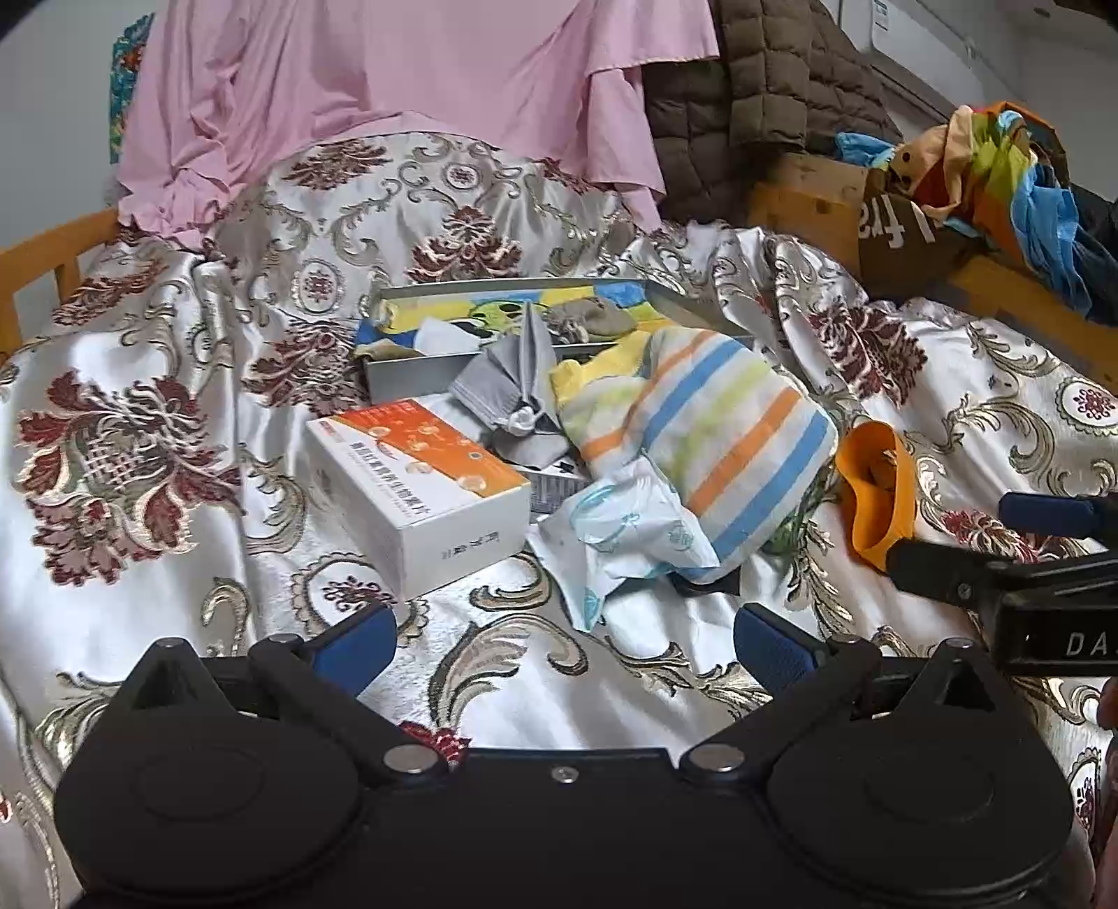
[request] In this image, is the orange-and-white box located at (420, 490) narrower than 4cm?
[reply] no
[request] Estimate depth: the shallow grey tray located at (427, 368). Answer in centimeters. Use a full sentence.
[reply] The estimated depth of the shallow grey tray located at (427, 368) from the camera is 38.3cm.
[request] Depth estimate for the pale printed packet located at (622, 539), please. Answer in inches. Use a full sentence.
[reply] The pale printed packet located at (622, 539) lies at roughly 9.6in from the camera.
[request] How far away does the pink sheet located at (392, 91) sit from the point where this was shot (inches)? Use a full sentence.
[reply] From the viewpoint of this photo, the pink sheet located at (392, 91) is 31.0in away.
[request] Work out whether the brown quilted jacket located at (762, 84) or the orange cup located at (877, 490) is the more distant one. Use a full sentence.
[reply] Checking the brown quilted jacket located at (762, 84) against the orange cup located at (877, 490), the farther from the camera turns out to be the brown quilted jacket.
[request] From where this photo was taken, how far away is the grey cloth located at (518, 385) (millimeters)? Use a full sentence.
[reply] The grey cloth located at (518, 385) is at a depth of 315mm.
